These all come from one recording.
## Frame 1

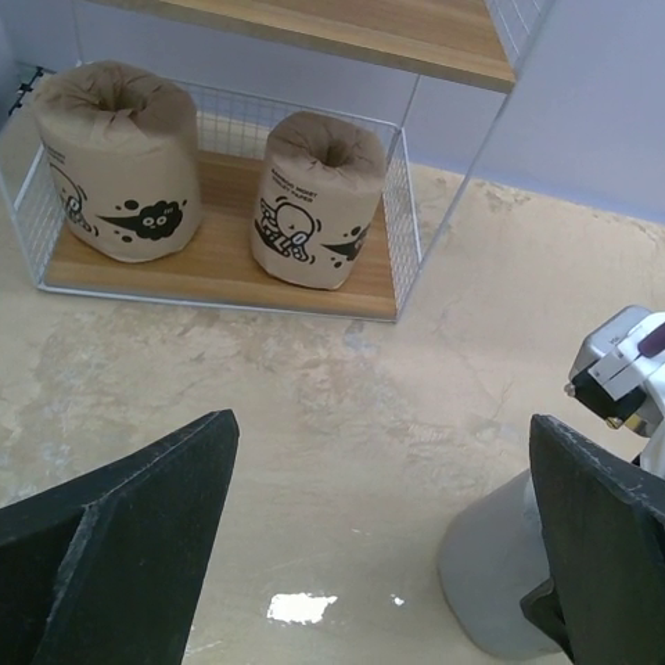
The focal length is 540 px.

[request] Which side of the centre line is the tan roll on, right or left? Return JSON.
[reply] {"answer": "left"}
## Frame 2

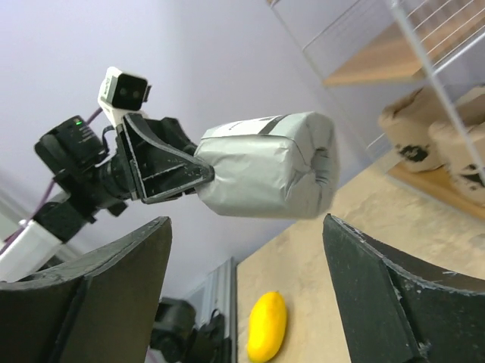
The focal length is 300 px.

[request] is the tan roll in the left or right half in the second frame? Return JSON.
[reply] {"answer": "right"}
